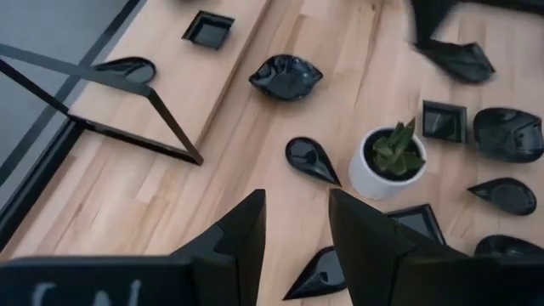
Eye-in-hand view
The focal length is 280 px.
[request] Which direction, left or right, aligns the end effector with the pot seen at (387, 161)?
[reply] Right.
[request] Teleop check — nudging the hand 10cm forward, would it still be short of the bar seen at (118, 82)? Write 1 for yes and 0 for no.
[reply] 1
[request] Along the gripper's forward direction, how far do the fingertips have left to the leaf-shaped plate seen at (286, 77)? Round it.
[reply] 33cm.
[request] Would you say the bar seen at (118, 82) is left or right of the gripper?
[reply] Left.
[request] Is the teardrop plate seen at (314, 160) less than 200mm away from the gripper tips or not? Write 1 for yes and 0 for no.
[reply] 0
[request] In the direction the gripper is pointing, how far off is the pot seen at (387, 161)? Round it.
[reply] 19cm.
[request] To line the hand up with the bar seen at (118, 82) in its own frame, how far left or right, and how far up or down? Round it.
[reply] 14cm left / 4cm up.
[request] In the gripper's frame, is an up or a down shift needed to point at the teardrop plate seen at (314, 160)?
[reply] Down.
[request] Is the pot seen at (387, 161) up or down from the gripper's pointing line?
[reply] Down.
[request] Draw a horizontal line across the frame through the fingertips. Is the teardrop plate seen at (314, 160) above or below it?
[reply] Above.
